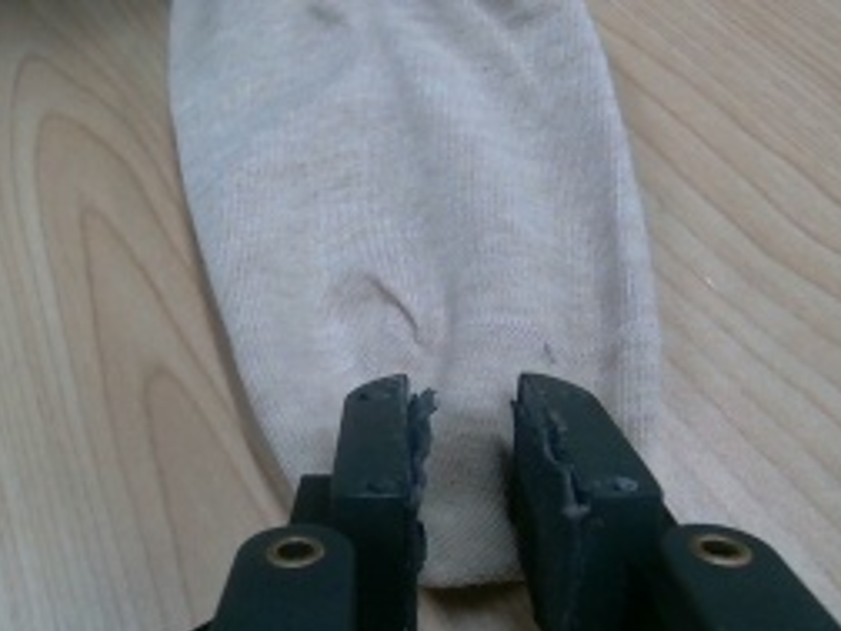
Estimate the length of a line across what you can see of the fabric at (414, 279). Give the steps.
Physical span ≈ 7.6 cm
Endpoints: (220, 307), (647, 246)
Span in pixels = √((647 − 220)² + (307 − 246)²) = 431 px
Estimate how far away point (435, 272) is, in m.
0.122
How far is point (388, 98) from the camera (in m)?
0.155
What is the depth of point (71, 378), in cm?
13.6
